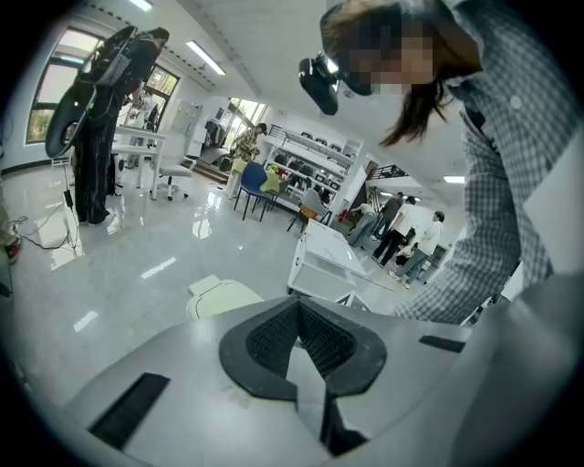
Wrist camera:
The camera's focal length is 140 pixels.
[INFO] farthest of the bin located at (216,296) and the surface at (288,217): the surface at (288,217)
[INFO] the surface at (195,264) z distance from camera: 86 centimetres
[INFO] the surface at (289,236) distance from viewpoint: 207 centimetres
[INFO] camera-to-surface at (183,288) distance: 66 centimetres
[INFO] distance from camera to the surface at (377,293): 167 centimetres
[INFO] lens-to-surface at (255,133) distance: 220 centimetres
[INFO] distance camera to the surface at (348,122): 285 centimetres
